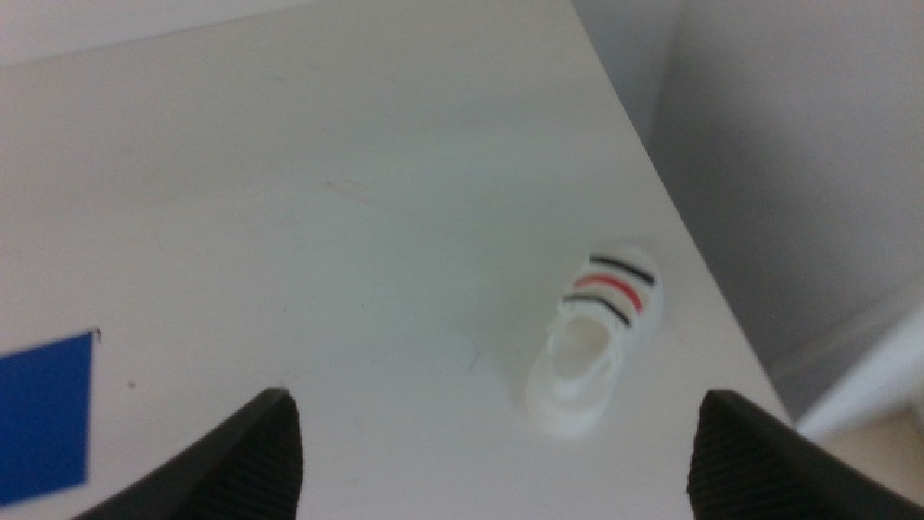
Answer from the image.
Measured from the camera, the shoe at (595, 344) is 36 cm away.
With respect to the fingers, the shoe at (595, 344) is located on the right.
